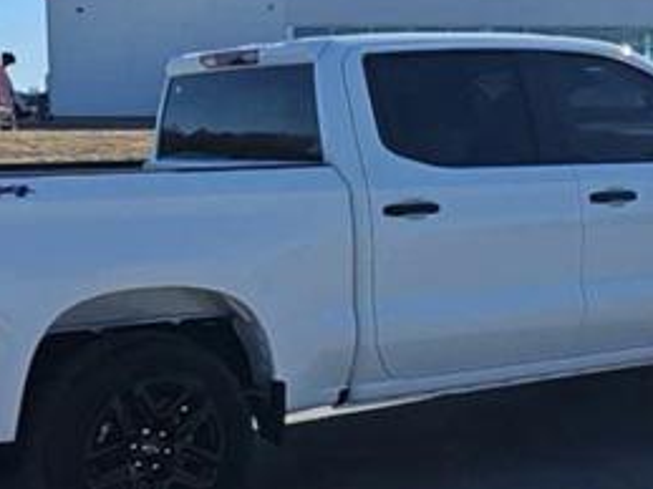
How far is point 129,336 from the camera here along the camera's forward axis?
4.92 metres

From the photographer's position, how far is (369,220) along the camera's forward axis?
532cm

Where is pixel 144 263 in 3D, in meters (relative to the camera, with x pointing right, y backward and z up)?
(-0.64, -4.76, -0.07)

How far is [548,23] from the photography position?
43178mm

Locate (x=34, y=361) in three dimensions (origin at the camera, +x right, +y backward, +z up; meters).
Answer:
(-1.04, -4.82, -0.42)

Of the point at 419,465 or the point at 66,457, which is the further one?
the point at 419,465

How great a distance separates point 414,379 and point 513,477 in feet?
2.56

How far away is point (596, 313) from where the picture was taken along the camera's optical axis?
19.7 ft

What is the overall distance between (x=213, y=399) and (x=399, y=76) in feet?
5.39

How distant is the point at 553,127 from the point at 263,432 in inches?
74.7

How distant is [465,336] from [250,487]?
1172 mm

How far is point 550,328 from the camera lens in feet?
19.3

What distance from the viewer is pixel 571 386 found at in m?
7.73

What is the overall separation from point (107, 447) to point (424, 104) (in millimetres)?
1999

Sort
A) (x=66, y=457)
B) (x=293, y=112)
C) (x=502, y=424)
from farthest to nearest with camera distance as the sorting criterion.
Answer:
1. (x=502, y=424)
2. (x=293, y=112)
3. (x=66, y=457)

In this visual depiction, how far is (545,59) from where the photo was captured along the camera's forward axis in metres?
6.10

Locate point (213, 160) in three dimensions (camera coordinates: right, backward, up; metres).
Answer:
(-0.52, -6.25, 0.39)

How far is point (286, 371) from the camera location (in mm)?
5215

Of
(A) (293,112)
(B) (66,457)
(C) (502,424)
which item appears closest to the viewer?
(B) (66,457)

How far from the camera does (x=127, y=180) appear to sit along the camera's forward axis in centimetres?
477

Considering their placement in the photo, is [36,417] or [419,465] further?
[419,465]

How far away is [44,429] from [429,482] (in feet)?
6.39
